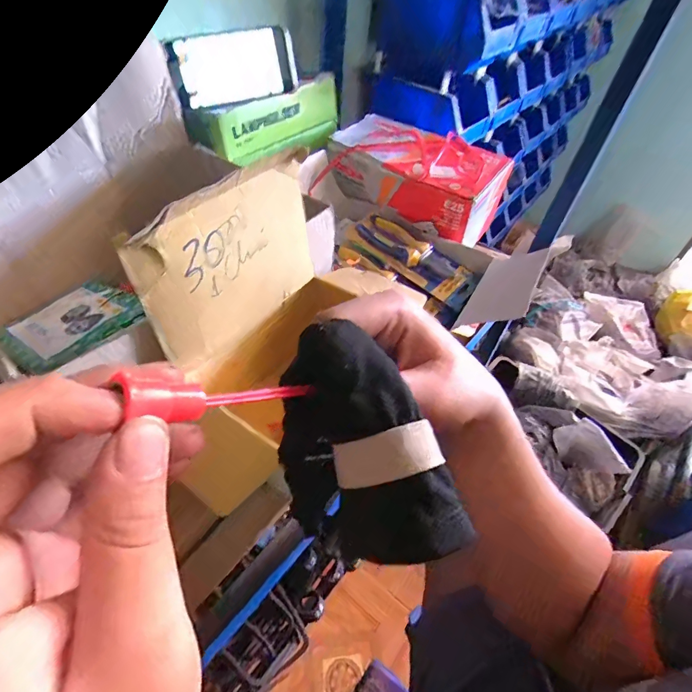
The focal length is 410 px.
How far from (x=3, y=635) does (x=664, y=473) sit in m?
1.369

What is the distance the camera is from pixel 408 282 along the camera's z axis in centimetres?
57.2

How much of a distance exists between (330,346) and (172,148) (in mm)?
528

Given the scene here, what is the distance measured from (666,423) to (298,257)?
1102mm

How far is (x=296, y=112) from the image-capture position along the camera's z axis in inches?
25.13

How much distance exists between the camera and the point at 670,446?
1064 mm

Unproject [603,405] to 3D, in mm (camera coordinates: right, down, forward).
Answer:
(686, 159, 1081)

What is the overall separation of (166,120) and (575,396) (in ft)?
3.649

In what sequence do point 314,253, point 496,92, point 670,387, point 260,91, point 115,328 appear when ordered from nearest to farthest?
1. point 115,328
2. point 314,253
3. point 260,91
4. point 496,92
5. point 670,387

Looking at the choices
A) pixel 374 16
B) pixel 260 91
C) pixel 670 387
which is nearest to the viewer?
pixel 260 91

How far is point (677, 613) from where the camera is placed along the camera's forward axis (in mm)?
256

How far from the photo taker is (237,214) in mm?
346

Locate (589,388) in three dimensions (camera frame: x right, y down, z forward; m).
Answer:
(0.656, 0.114, 1.094)

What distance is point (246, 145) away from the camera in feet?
1.931

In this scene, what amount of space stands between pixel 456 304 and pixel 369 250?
0.485ft

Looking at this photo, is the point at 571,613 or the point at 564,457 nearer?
the point at 571,613

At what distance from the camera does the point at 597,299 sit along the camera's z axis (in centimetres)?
145.1

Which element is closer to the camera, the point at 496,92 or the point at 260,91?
the point at 260,91

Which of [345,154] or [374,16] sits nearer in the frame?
[345,154]

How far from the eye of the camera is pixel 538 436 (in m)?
1.099

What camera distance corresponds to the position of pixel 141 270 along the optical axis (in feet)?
0.989

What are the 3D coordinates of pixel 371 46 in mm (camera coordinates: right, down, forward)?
(49, -574, 778)

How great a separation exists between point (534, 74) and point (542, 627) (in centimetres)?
108.4
